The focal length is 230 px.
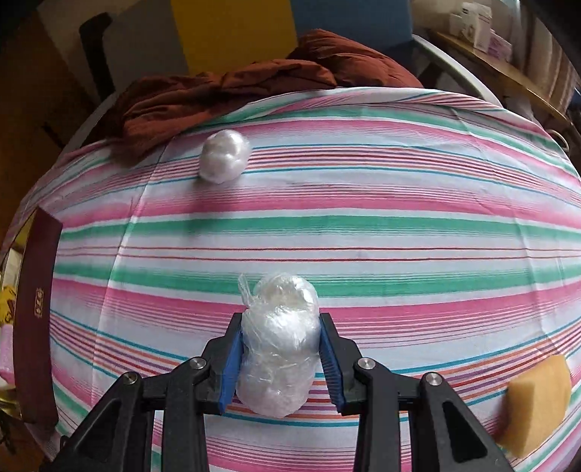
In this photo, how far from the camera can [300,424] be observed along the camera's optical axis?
0.10m

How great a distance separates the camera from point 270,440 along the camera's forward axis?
93 millimetres

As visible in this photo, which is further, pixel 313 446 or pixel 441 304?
pixel 441 304

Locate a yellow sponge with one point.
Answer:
(535,401)

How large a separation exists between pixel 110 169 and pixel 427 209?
37.3 cm

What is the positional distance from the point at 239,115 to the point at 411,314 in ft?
0.80

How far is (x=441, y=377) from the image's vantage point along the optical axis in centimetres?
6.0

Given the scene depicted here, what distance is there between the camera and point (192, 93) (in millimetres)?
222

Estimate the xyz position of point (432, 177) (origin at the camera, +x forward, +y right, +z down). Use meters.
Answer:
(0.168, 0.121, -0.052)

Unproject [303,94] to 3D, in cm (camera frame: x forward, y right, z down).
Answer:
(22.8, 1.6, -16.1)

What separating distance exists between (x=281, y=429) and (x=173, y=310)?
0.341ft

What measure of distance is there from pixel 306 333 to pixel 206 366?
4.5cm

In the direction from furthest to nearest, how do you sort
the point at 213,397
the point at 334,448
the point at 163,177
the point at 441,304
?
the point at 163,177, the point at 441,304, the point at 334,448, the point at 213,397

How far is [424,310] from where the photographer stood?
4.76 inches

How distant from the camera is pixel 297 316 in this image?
0.10 meters

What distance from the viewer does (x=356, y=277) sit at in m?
0.14

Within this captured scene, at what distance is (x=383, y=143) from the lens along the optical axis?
191mm

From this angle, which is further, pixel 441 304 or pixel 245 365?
pixel 441 304
